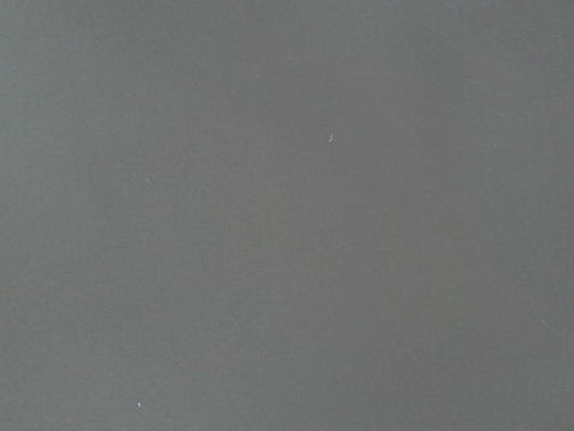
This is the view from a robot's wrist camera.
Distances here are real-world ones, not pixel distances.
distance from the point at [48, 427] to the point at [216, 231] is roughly 12 cm
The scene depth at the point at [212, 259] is 29 cm.
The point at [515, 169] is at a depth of 28 cm.
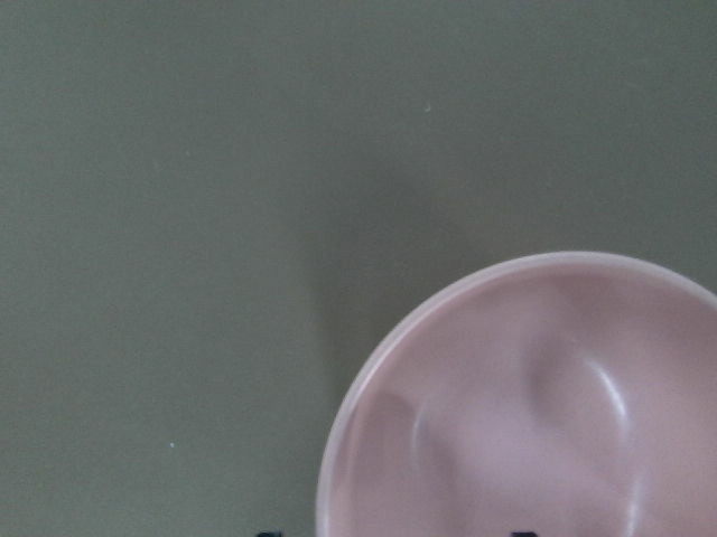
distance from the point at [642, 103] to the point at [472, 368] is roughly 12 cm
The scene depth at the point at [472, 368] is 18 cm.
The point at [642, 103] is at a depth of 20 cm.
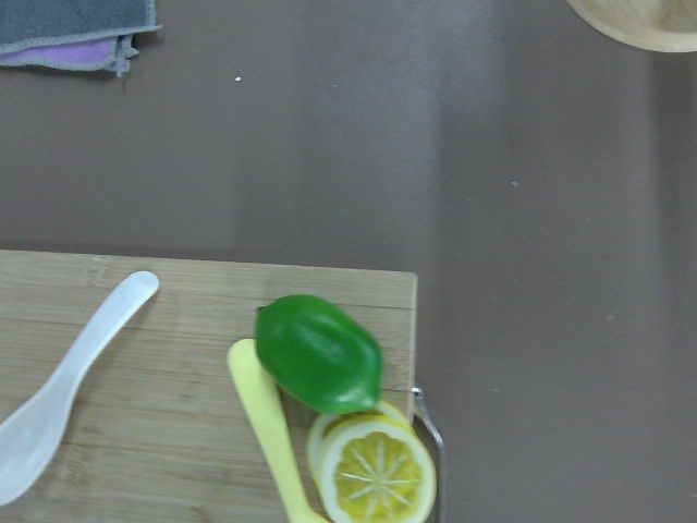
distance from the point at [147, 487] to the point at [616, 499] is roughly 26 cm
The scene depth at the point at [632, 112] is 29 cm.
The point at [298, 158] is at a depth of 31 cm.
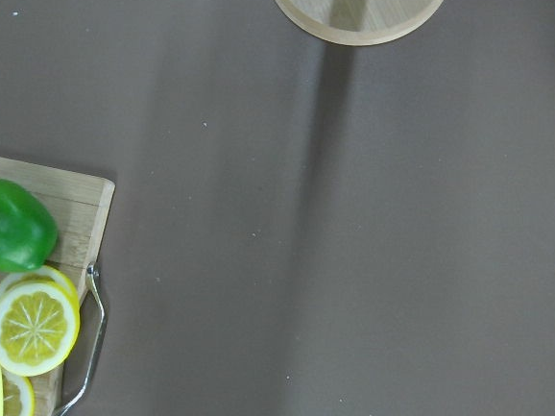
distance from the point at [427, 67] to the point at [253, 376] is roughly 26 cm
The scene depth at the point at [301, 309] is 32 cm.
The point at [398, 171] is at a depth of 33 cm.
